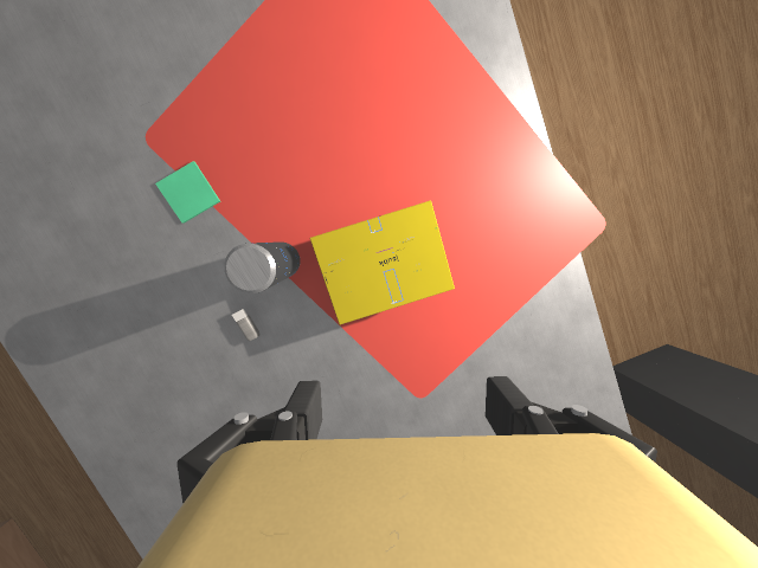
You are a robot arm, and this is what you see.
Question: sideways + vertical offset from gripper axis to the can
Give it in cm. Use signs: + is right and up.
Answer: [-13.2, +4.0]

Question: Which way, and how far, should the hand shift sideways to be centered on the plug (cm)? Use signs: + is right.
Answer: -20.3

Question: What's the approach-axis offset to the tile at pixel (187, 192) from the fingertips (cm)?
Answer: 30.9

Question: To get the tool pointing straight at the tile at pixel (187, 192), which way do I go and by how much (cm)? Positive means right and up.
Answer: [-27.6, +13.0]

Question: Determine the axial distance between the fingertips and the box at pixel (383, 262). Give it in cm.
Answer: 25.5

Question: Which way must you shift to be aligned with point (301, 207): left or right?
Answer: left

Question: What offset, measured in the gripper's frame, separates the fingertips from point (365, 174) (cm)? Count right and up and forward as positive.
Answer: [-2.9, +15.8, +32.7]

